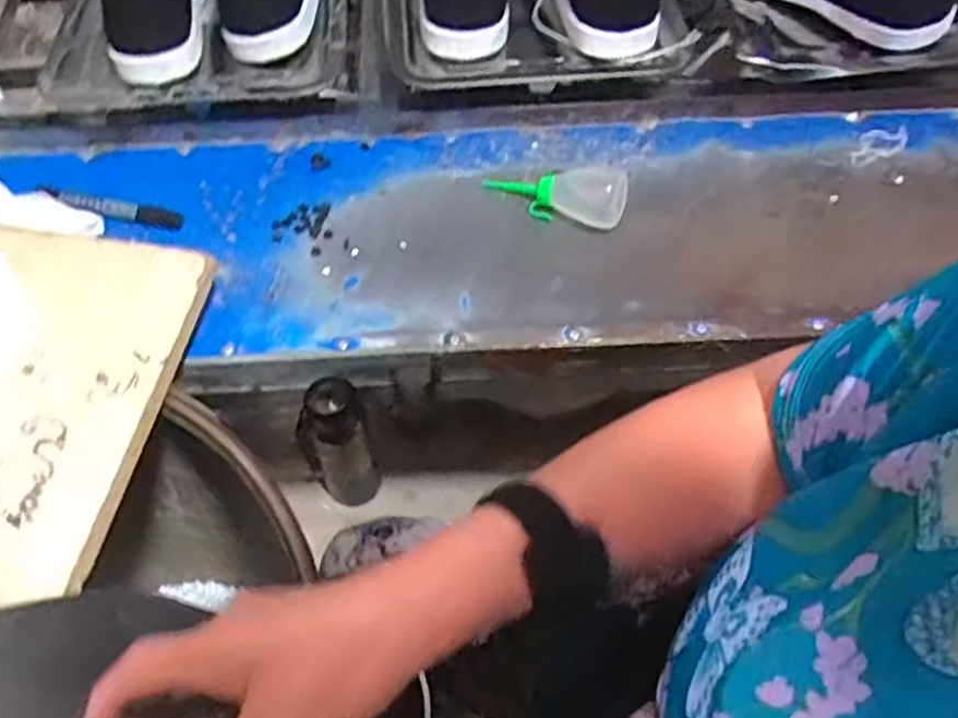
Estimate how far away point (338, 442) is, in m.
0.992
